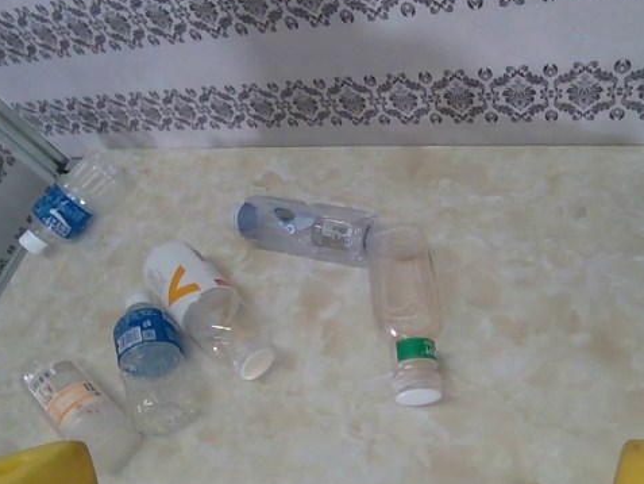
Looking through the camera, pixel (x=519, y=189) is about 54.0cm away.
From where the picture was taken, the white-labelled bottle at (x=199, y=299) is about 53.5cm away.
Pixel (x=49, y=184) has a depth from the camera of 92.6cm.
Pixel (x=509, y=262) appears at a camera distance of 50.0cm.
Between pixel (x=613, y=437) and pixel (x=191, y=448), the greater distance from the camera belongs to pixel (x=191, y=448).
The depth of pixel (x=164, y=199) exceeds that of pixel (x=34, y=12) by 10.6cm.
